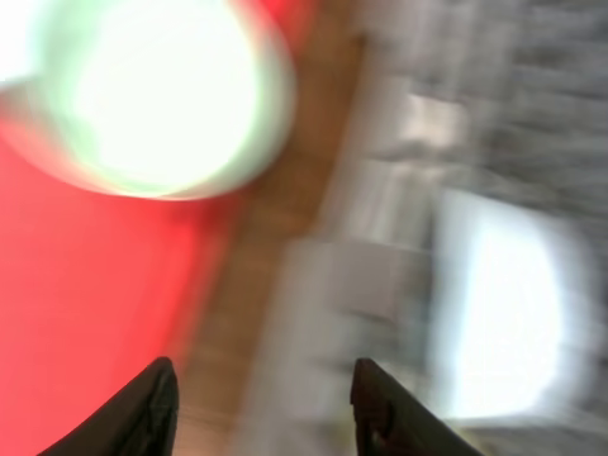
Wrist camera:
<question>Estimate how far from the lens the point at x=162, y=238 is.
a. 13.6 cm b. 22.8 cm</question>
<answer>b</answer>
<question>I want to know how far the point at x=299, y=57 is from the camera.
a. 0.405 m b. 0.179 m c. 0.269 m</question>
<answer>c</answer>
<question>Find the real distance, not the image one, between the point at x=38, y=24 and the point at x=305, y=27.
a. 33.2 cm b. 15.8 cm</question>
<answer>b</answer>
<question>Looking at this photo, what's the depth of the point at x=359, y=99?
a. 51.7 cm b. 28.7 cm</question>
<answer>b</answer>
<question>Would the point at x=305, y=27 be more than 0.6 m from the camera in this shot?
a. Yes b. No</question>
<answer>b</answer>
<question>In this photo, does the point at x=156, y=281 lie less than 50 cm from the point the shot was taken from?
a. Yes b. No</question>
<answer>a</answer>
